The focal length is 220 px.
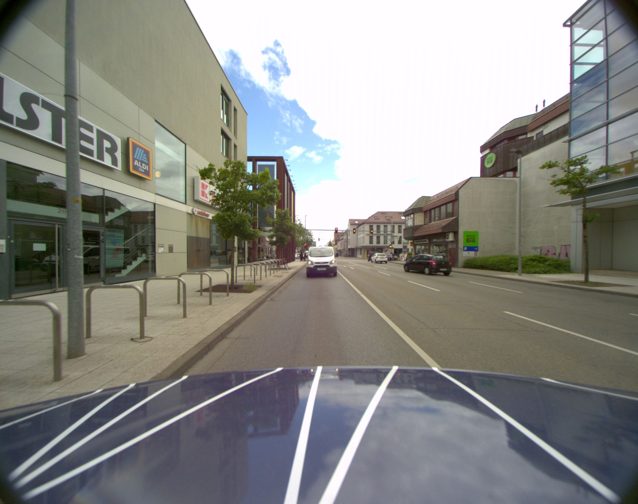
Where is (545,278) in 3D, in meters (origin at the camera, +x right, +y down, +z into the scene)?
(12.60, 1.33, 12.54)

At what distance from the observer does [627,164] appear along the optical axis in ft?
44.8

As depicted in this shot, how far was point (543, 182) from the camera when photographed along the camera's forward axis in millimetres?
19815

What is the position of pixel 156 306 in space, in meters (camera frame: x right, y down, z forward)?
(-4.63, 1.46, 6.33)

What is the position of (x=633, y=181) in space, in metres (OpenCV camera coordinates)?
(16.49, -3.81, 11.79)

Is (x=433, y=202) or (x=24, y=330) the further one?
(x=433, y=202)

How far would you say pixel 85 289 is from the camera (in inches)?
313

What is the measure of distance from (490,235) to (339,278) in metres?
18.4

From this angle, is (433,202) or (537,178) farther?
(433,202)

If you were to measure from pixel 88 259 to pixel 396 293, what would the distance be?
64.4ft

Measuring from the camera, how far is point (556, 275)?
13.2 meters

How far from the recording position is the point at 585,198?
1291cm

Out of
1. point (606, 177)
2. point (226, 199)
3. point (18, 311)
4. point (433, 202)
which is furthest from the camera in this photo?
point (433, 202)

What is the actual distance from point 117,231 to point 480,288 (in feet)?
66.6

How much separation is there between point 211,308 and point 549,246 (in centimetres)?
2632

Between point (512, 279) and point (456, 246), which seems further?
point (456, 246)

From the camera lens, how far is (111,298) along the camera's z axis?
3553 millimetres

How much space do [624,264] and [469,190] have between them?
1159cm

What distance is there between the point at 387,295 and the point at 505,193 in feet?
73.8

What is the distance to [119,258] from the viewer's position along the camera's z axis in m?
17.3

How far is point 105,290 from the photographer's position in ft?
27.7

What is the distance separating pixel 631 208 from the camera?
13.3 m

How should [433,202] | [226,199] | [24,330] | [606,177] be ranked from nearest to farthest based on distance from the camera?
[24,330] → [226,199] → [606,177] → [433,202]
